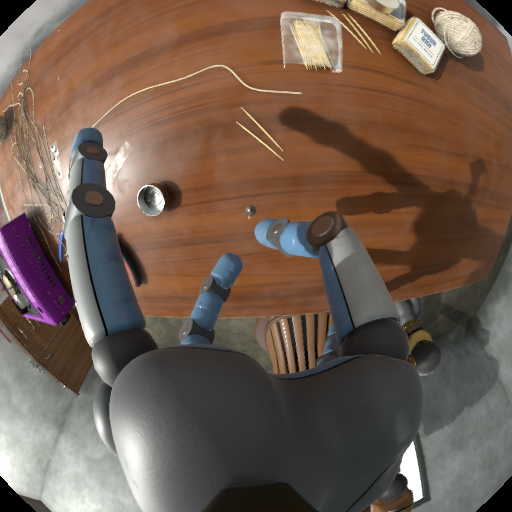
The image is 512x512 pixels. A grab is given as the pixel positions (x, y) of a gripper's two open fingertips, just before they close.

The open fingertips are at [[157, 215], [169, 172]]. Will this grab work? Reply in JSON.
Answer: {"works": false, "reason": "blocked"}

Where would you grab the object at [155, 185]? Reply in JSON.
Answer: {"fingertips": [[156, 197], [173, 186]]}

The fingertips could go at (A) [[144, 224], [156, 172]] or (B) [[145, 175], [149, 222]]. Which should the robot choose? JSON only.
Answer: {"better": "B", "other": "blocked"}

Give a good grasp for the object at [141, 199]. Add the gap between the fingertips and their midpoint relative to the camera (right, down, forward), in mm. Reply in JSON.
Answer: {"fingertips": [[138, 209], [153, 199]], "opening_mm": 28, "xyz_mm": [-138, -65, 224]}

